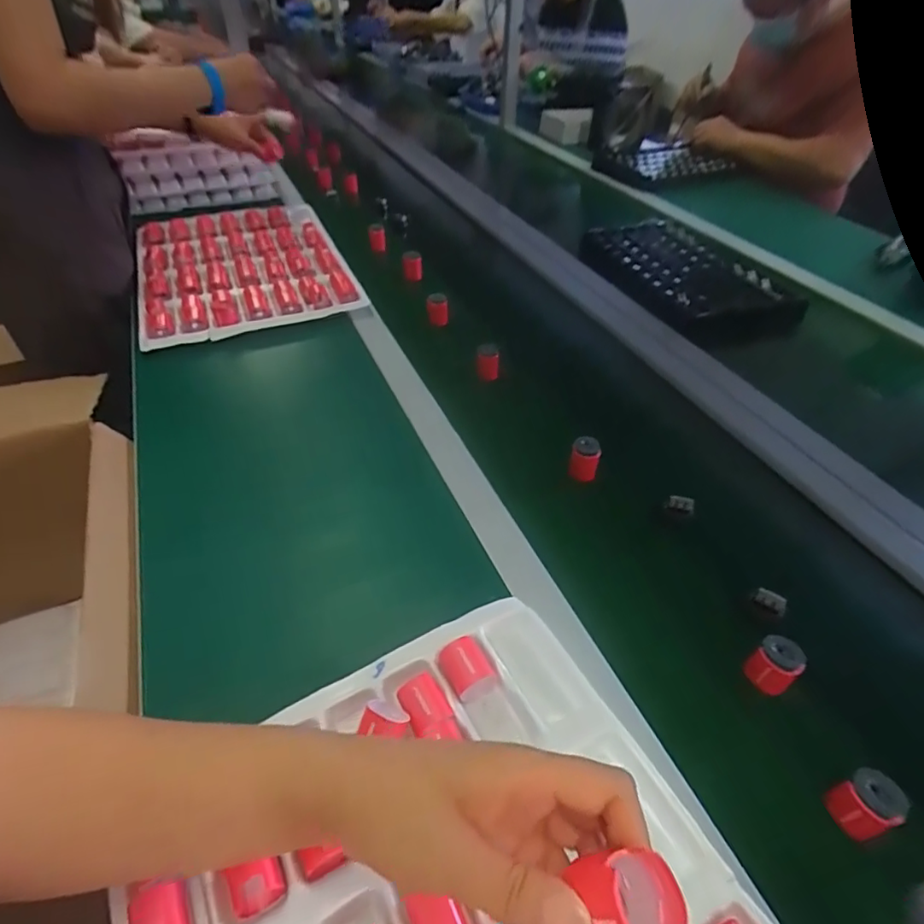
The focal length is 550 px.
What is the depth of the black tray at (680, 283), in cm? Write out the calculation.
Edges: (592, 229), (775, 335)
Actual span: about 36.5 cm
Apparent span = sqrt((775 - 592)^2 + (335 - 229)^2) = 211 px
Distance from the camera = focal length * actual span / apparent span = 550 * 36.5 / 211 = 95.1 cm
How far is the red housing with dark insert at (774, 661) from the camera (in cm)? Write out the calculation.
Edges: (796, 643), (754, 686)
Actual span: about 4.6 cm
Apparent span = sqrt((796 - 754)^2 + (686 - 643)^2) = 60 px
Distance from the camera = focal length * actual span / apparent span = 550 * 4.6 / 60 = 42.2 cm
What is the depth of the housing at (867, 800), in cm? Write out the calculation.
Edges: (838, 827), (898, 785)
Actual span: about 4.7 cm
Apparent span = sqrt((898 - 838)^2 + (827 - 785)^2) = 73 px
Distance from the camera = focal length * actual span / apparent span = 550 * 4.7 / 73 = 35.4 cm
